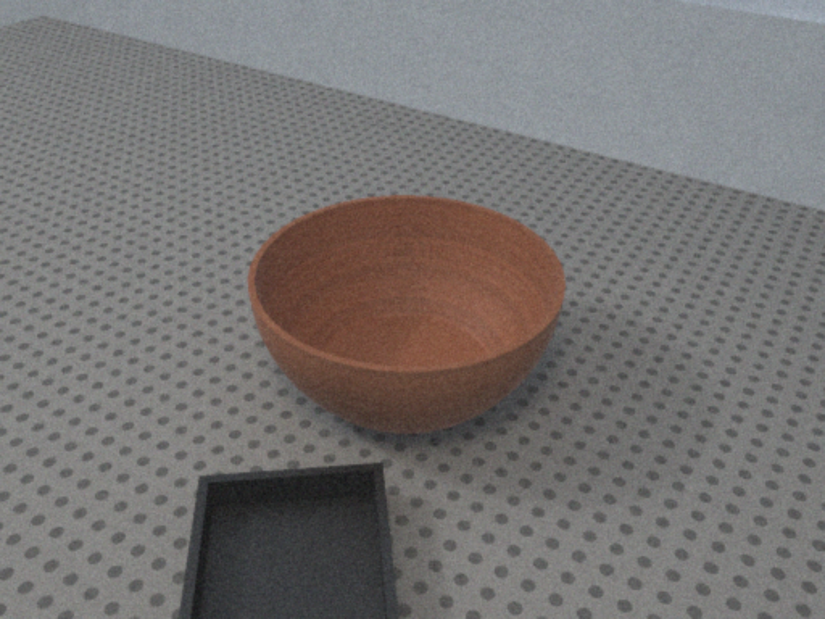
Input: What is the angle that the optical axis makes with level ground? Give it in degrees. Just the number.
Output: 36
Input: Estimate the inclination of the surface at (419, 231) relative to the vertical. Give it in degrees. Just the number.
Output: 13
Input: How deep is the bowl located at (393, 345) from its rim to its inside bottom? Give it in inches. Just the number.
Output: 2
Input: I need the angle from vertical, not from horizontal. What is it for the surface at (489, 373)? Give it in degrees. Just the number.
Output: 5
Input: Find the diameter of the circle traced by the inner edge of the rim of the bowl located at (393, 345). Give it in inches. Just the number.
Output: 5
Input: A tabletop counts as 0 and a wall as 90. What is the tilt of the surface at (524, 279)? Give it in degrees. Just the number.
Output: 73
